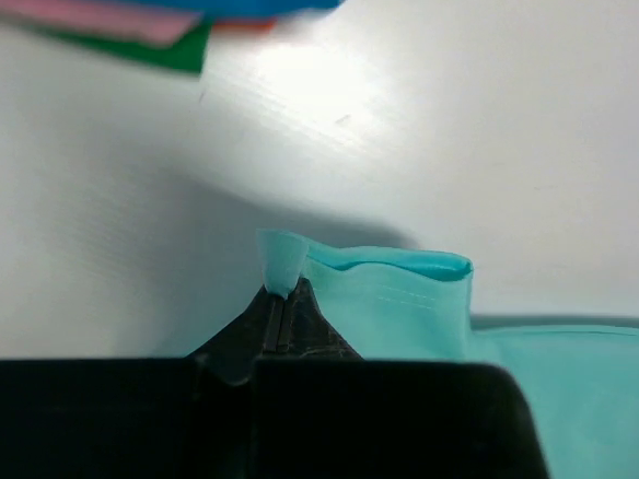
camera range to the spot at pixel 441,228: 0.262 m
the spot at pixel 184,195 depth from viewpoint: 0.222 m
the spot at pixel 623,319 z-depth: 0.319 m
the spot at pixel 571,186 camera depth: 0.275 m
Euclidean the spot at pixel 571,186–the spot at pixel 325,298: 0.177 m
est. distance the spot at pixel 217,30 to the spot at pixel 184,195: 0.083 m
